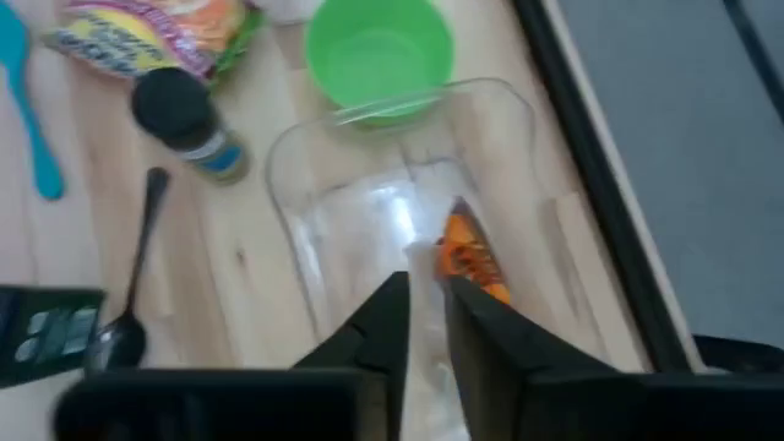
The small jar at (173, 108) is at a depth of 8.9 inches.
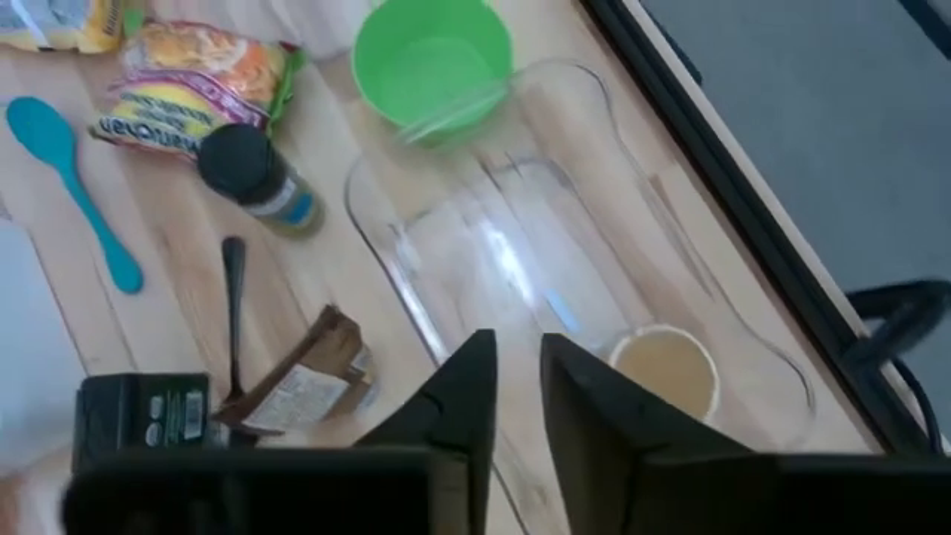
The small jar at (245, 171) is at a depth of 10.7 inches.
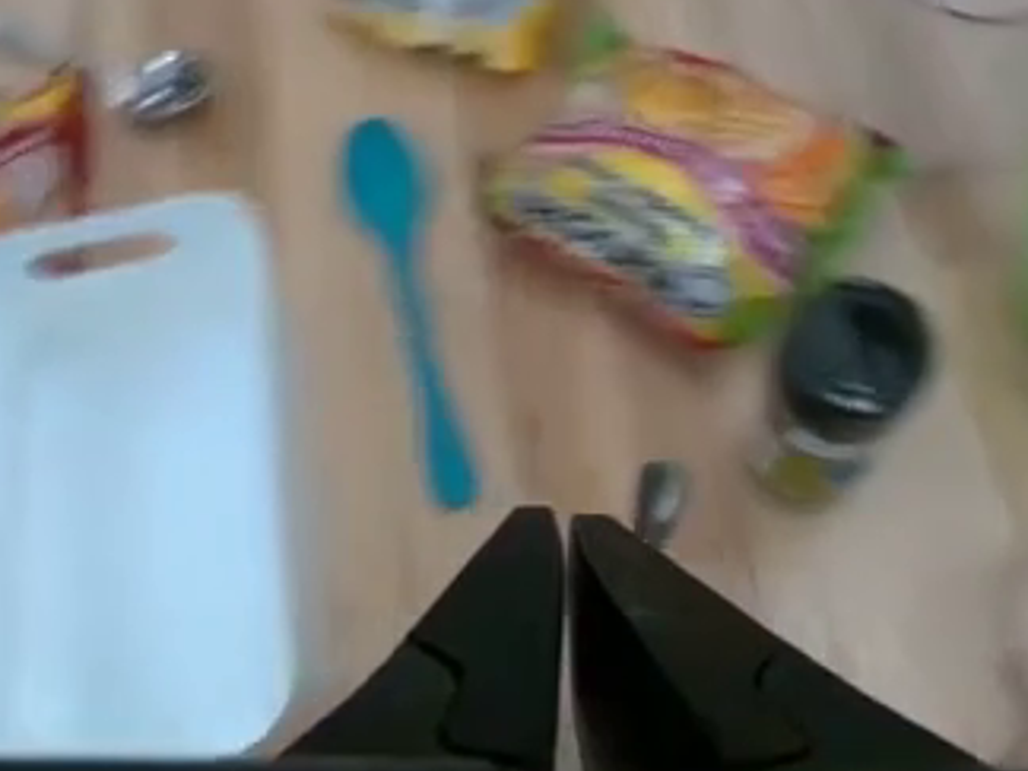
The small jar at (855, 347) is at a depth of 11.6 inches.
